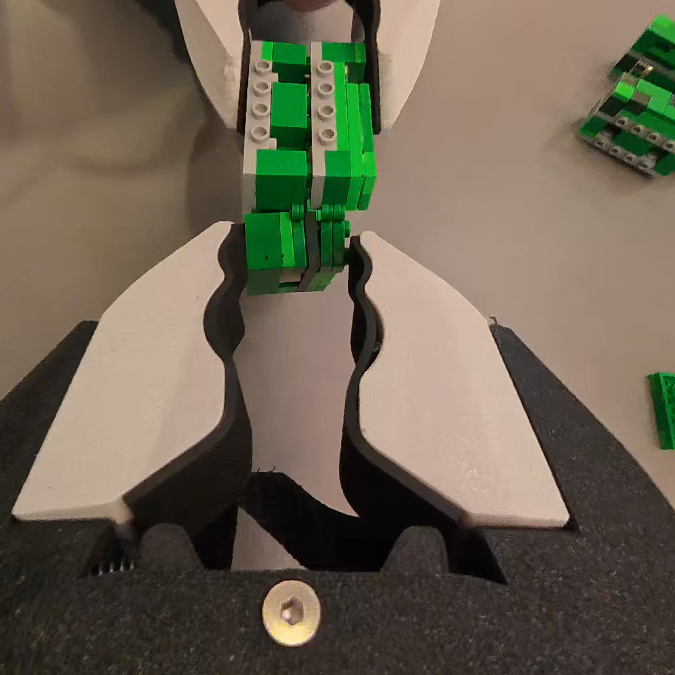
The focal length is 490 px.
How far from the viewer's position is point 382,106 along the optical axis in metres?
0.135

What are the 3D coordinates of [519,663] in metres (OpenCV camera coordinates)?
(0.017, 0.030, 0.052)

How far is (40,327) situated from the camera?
177mm

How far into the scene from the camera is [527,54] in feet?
0.880

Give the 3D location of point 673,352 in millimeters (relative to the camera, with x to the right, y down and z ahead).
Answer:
(152, 4, 244)

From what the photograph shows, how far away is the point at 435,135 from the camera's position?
24.0 centimetres

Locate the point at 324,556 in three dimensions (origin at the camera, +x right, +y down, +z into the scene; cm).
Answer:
(-0.6, 7.5, 18.7)

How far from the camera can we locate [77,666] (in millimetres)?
48

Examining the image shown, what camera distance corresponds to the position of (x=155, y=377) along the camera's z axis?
3.16 inches

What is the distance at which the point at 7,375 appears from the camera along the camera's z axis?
17.1 cm

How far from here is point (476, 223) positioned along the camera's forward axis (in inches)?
9.23

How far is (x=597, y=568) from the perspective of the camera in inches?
2.53
